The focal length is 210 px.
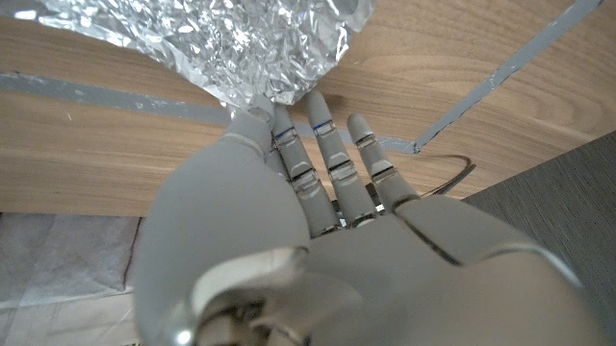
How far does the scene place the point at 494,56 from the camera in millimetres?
161

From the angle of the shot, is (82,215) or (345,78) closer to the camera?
(345,78)

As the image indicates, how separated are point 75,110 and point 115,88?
1.87 inches

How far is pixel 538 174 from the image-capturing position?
1188mm

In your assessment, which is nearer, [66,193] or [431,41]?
[431,41]

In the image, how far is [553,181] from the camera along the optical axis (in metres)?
1.131

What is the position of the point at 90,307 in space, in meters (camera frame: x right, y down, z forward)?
(-0.298, 0.166, 0.301)

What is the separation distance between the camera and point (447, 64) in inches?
6.47

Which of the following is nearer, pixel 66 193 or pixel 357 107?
pixel 357 107

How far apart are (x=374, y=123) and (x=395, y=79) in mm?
49

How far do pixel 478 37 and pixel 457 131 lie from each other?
109 millimetres

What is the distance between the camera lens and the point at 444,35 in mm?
145

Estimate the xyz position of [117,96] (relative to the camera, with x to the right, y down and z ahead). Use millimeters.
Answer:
(-145, -59, 167)

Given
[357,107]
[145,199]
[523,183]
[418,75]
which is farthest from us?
[523,183]

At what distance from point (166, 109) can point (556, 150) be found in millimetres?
465

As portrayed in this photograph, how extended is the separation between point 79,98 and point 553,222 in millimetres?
1803

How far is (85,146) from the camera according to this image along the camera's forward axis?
0.212 metres

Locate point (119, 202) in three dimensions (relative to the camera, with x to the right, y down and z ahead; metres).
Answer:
(-0.274, 0.033, 0.320)

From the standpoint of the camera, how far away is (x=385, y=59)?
0.156 meters

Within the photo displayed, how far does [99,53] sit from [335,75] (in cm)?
15.9

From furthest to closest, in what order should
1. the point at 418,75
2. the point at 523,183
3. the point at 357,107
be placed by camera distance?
the point at 523,183 > the point at 357,107 > the point at 418,75

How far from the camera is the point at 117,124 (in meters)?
0.192

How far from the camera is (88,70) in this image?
148 millimetres
